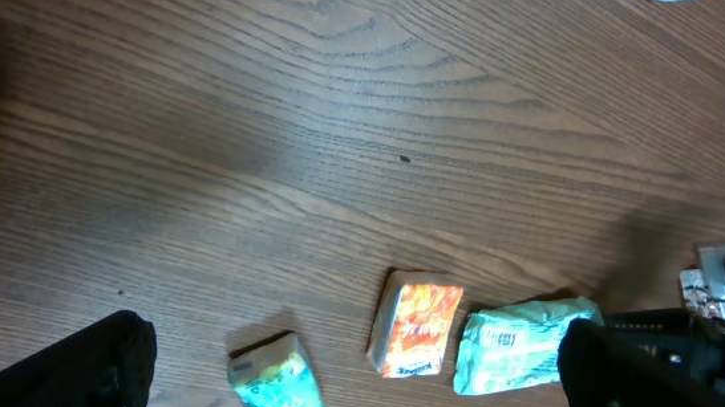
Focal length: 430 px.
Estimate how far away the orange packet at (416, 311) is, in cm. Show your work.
True span ≈ 7.8 cm
Endpoints: (398, 377), (428, 273)
Span in pixels = √((428 − 398)² + (377 − 273)²) = 108 px
Distance from the camera = focal length × true span / span in pixels = 430 × 7.8 / 108 = 31.1 cm
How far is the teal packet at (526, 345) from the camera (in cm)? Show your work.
True span ≈ 7.0 cm
Endpoints: (519, 304), (533, 385)
Span in pixels = √((533 − 519)² + (385 − 304)²) = 82 px
Distance from the camera = focal length × true span / span in pixels = 430 × 7.0 / 82 = 36.7 cm
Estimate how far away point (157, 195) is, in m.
0.261
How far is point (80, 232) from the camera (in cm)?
25.4
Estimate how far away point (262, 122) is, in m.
0.269
